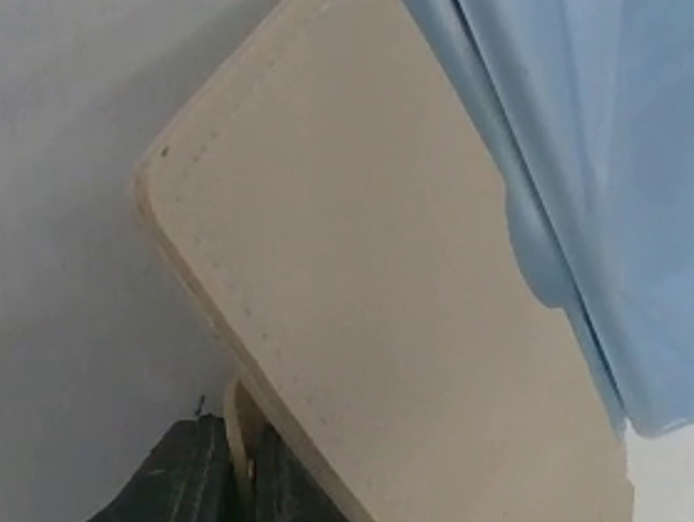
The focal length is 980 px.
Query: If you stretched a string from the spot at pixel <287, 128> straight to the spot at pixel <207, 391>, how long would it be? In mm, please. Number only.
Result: 55
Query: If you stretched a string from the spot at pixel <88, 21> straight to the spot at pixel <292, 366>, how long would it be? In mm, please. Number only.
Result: 56
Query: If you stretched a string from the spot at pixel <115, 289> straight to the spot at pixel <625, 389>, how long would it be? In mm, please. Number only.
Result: 86
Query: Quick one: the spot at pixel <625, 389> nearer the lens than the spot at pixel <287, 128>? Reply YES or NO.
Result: NO.
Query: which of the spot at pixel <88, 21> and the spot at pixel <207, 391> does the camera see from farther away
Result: spot at pixel <207, 391>
